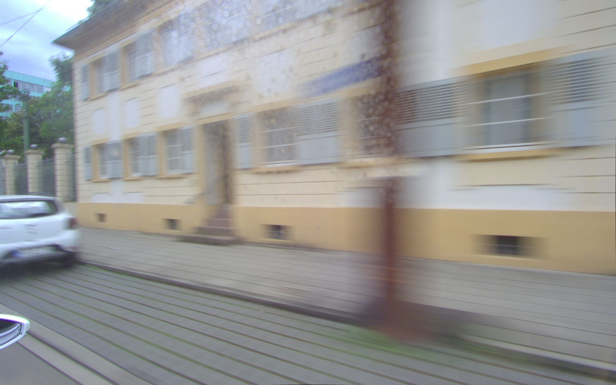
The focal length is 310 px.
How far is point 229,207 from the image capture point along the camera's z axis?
943cm

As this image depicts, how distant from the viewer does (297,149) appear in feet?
23.8

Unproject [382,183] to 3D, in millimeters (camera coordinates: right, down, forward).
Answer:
(703, -139, 2987)

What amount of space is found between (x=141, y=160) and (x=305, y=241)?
688cm

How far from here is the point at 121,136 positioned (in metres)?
11.7

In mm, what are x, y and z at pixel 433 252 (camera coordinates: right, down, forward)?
(2354, 973, 5913)

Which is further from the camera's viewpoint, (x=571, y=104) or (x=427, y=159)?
(x=427, y=159)

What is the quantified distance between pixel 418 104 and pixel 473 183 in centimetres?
317

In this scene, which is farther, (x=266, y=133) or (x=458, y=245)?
(x=266, y=133)

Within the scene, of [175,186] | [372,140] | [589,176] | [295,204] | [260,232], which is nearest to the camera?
[372,140]

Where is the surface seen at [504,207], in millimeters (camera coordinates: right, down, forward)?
(3341, 152, 5372)

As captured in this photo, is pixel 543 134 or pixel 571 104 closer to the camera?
pixel 571 104

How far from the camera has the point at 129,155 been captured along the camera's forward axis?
1168cm

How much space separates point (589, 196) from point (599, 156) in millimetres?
593

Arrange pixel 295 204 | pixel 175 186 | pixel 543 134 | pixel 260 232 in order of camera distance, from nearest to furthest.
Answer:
pixel 543 134
pixel 295 204
pixel 260 232
pixel 175 186

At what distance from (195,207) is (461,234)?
705 cm

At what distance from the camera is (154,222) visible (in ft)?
34.1

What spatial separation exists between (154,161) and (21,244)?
533 cm

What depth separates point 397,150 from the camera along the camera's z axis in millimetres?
2938

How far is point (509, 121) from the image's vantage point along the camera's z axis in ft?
17.7

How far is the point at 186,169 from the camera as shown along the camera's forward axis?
9.39 m

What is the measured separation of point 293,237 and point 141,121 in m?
7.13

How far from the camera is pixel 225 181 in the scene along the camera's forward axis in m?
9.84
